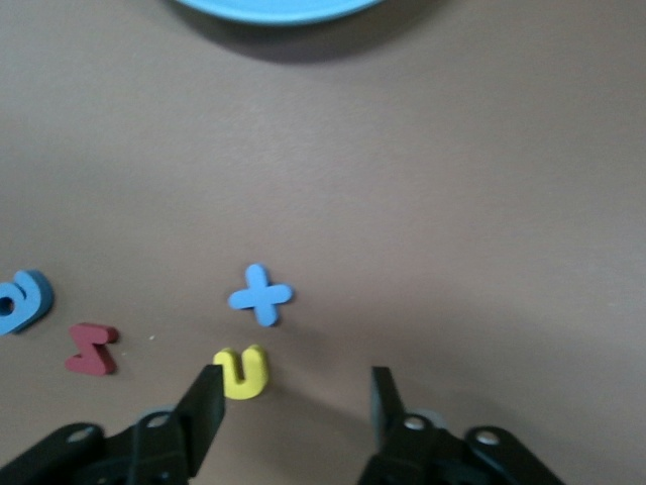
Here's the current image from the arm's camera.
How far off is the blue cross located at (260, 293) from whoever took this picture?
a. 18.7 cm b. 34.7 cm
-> a
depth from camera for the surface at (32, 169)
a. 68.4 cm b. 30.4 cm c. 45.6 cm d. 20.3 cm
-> d
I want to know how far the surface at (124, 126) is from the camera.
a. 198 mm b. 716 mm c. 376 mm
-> a
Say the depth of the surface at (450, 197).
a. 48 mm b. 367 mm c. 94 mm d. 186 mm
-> d
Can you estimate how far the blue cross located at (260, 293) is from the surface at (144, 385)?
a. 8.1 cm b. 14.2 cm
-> a
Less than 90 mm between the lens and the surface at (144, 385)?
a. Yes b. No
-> b
